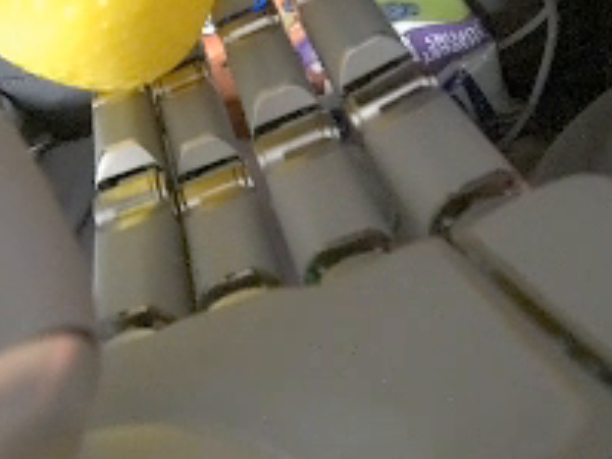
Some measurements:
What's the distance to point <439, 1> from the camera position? 26.2 cm, roughly.
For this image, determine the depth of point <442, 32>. Its depth is about 27.6 cm.
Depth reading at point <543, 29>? 28.6 cm or so.
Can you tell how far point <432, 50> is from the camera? 28.6 cm or so.
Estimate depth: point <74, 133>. Point <74, 133> sits about 35.2 cm away.
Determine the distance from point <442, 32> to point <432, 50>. Around 1.1 cm.
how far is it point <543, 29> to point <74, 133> ~22.6 cm
